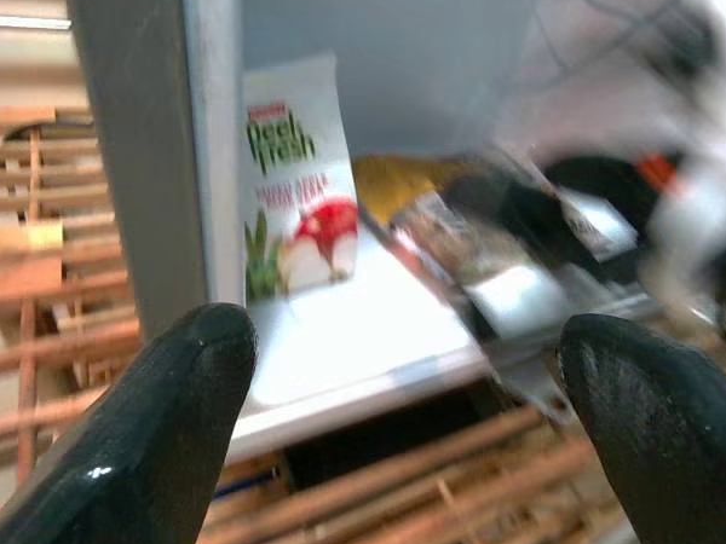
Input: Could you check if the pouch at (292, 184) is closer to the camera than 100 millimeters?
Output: no
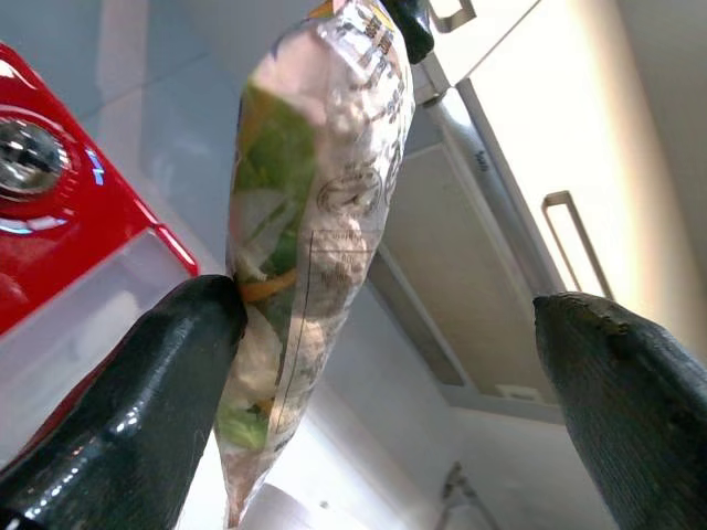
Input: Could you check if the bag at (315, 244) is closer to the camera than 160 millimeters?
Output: yes
